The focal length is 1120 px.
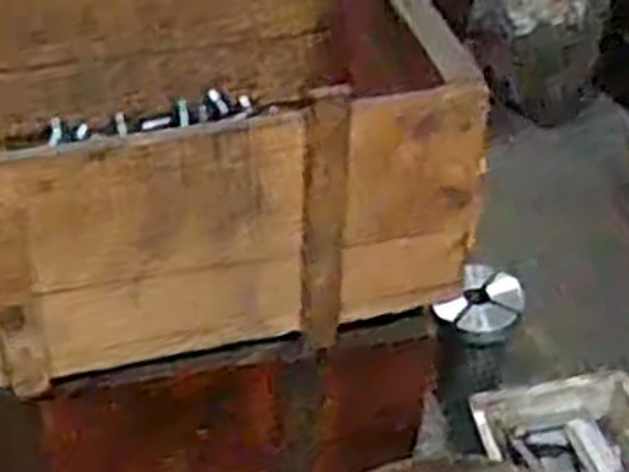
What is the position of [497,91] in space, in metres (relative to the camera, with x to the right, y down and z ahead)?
(0.463, -0.367, 2.833)

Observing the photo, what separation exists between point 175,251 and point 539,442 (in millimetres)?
349

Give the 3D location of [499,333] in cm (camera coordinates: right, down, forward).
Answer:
(14.0, 7.4, 85.0)

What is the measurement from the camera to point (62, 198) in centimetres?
57.4

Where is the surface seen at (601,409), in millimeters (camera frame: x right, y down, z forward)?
(216, 130, 843)

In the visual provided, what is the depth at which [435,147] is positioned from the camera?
0.635m

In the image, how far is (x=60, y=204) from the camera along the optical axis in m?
0.577

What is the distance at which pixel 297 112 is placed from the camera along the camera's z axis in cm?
58.0

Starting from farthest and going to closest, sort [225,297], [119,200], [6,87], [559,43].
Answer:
[559,43] → [6,87] → [225,297] → [119,200]

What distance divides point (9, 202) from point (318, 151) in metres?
0.161

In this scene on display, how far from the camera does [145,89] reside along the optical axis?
808mm

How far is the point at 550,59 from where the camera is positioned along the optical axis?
2780mm

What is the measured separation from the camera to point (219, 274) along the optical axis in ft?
2.113

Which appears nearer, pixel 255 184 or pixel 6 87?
pixel 255 184

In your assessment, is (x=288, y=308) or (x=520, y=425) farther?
(x=520, y=425)

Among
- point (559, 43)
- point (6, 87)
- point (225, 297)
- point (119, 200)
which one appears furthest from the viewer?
point (559, 43)

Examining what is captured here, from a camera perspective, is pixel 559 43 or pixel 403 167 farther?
pixel 559 43

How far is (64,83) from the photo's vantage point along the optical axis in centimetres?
79.2

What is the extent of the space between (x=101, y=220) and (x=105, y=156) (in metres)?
0.038

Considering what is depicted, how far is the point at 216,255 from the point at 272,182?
0.194 ft

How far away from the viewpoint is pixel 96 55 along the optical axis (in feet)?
2.596

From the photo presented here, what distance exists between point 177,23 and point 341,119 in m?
0.254

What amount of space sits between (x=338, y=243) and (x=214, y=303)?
81 millimetres
